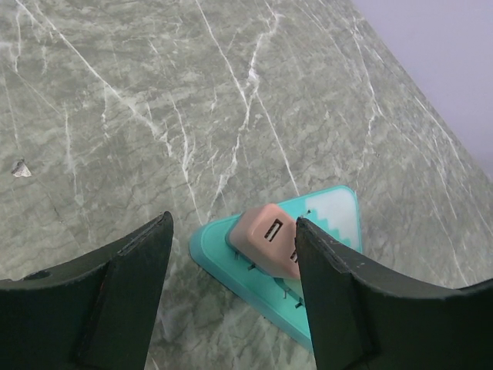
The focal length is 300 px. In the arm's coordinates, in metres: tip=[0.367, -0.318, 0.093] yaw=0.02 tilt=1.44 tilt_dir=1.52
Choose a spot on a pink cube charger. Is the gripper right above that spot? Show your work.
Pink cube charger: pixel (263, 235)
Where the gripper would land: (196, 252)
Gap right in the picture ≈ 0.017 m
Gap up in the picture ≈ -0.003 m
Picture right, in the arm's axes = (cos(yaw), sin(yaw)) = (cos(0.02), sin(0.02)) = (1.000, 0.020)
Picture up, in the arm's axes = (-sin(yaw), cos(yaw)) = (-0.020, 1.000)
Move = gap right × picture right + gap up × picture up = 0.017 × (1.000, 0.020) + (-0.003) × (-0.020, 1.000) = (0.017, -0.003) m
Target = tip + move = (0.367, -0.318) + (0.017, -0.003) = (0.384, -0.321) m
Distance to move = √(0.017² + (-0.003)²) = 0.017 m
Lined up (within 0.02 m)? 0.017 < 0.02, so yes
